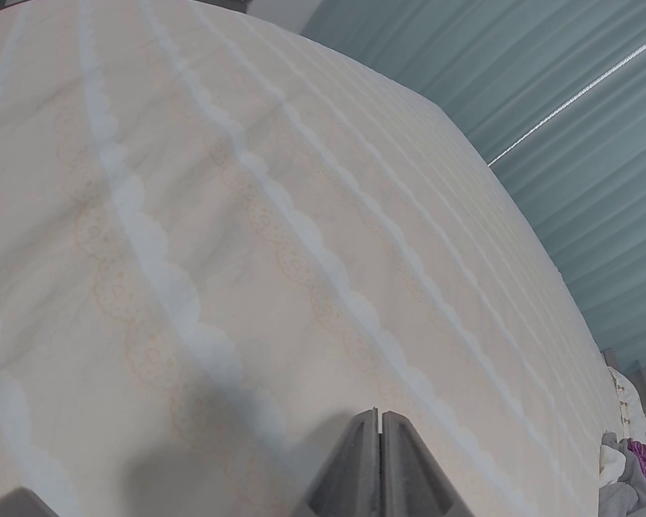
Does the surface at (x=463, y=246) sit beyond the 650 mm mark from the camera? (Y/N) N
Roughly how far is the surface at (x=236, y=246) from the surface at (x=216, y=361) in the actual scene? approximately 56 mm
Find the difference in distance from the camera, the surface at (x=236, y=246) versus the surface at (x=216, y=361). approximately 33 mm
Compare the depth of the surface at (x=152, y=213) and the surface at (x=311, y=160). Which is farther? the surface at (x=311, y=160)
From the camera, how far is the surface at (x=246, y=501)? approximately 70 mm
